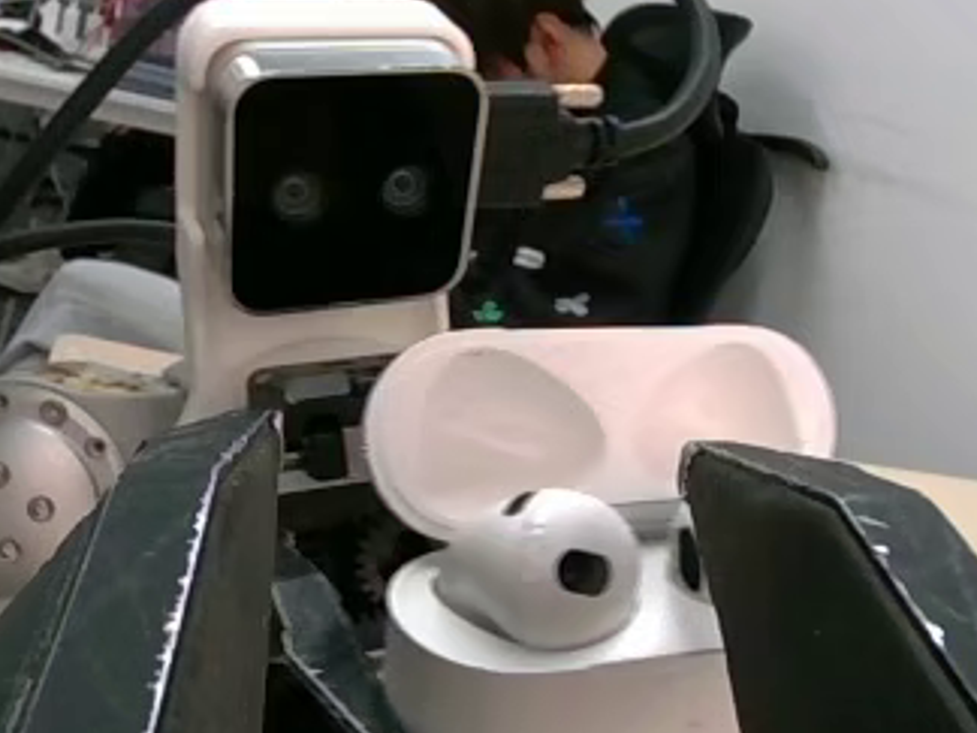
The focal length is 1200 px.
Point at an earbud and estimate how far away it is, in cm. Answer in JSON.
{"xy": [541, 571], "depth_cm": 10.8}
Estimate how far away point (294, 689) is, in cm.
13.1
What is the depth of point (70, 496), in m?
0.249
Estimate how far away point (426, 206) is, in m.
0.194
